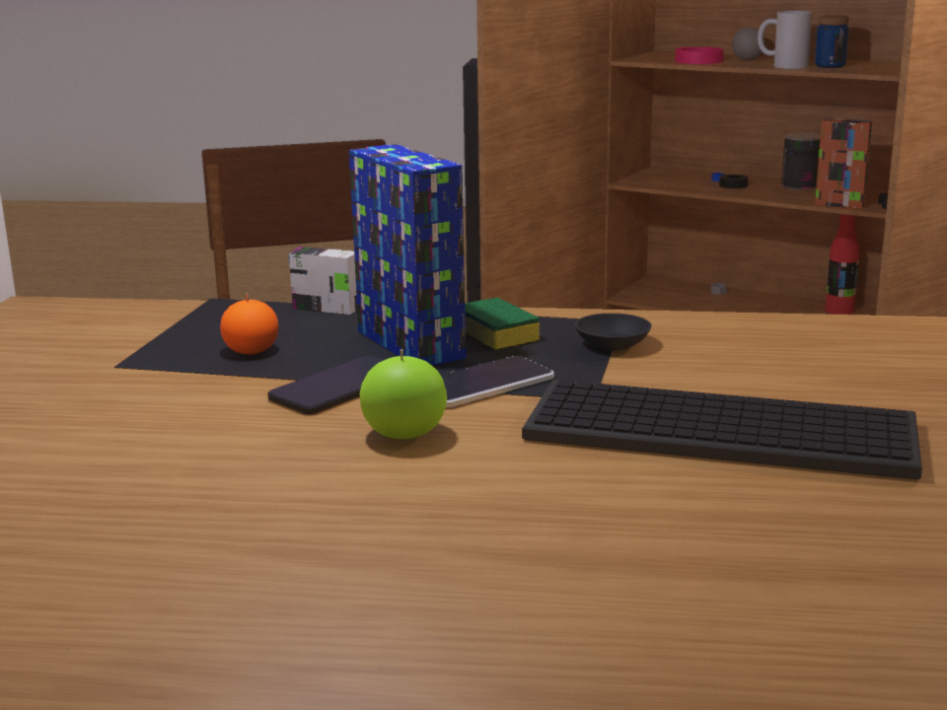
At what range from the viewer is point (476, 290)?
11.836 feet

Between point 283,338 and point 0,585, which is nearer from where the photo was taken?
point 0,585

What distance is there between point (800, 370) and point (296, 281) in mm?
625

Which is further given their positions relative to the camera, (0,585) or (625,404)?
(625,404)

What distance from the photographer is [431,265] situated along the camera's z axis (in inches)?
52.35

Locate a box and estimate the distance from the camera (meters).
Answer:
[323, 280], 1.541 meters

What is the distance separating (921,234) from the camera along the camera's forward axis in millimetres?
2050

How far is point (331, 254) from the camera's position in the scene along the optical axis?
1.530 m

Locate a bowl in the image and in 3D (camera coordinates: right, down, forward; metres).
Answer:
[613,330], at (0.163, -0.028, 1.449)

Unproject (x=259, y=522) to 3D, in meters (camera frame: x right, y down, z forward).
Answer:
(-0.177, 0.139, 1.029)

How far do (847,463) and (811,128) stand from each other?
1684 millimetres

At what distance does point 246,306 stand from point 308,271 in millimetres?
169

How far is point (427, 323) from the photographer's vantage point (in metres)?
1.348

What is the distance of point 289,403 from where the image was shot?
125.5 centimetres

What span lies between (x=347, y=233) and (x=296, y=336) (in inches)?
58.59

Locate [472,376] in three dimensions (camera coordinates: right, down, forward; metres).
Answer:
(-0.002, 0.022, 1.313)

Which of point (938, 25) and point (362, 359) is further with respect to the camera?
point (938, 25)

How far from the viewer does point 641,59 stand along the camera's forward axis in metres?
2.603

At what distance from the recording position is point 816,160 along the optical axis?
8.427ft
